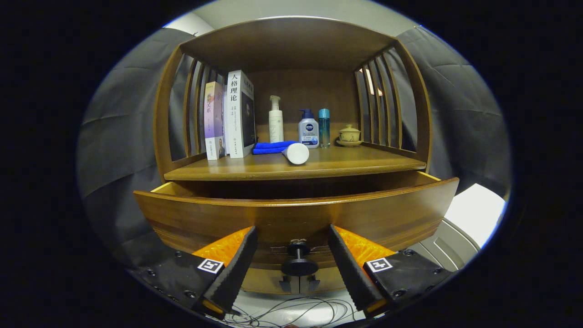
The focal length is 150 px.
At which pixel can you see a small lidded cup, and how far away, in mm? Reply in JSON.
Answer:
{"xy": [350, 135], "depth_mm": 446}

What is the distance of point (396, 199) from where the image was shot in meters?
0.135

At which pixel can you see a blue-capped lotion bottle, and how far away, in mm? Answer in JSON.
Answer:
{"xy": [308, 129], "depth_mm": 430}

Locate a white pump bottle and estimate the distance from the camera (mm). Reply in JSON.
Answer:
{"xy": [275, 120], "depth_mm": 427}

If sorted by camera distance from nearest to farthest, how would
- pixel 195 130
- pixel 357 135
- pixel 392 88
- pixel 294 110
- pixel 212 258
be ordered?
pixel 212 258 → pixel 392 88 → pixel 195 130 → pixel 357 135 → pixel 294 110

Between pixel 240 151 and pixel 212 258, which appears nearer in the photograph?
pixel 212 258

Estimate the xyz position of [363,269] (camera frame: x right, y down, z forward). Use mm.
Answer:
(43, 72, 66)

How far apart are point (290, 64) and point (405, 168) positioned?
53.2 cm

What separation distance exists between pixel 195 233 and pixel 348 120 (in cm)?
60.3

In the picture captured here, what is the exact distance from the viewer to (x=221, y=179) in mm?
218

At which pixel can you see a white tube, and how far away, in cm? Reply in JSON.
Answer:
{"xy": [296, 153], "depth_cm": 23.9}

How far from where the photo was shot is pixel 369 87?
0.386m

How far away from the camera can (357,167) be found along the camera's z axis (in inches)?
8.59

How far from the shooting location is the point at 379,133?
0.397 metres

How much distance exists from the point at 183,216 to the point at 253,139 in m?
0.367

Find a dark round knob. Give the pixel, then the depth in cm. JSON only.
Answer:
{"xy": [299, 263], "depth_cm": 10.6}

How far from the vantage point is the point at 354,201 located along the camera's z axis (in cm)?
13.3

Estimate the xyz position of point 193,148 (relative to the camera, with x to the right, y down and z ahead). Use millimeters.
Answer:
(-275, -68, 336)

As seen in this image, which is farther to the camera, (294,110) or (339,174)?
(294,110)

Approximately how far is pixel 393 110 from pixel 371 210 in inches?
13.80

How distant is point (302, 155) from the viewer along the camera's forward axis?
0.788ft

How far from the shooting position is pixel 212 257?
0.254 feet

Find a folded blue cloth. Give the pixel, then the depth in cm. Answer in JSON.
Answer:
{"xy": [270, 146], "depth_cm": 38.7}
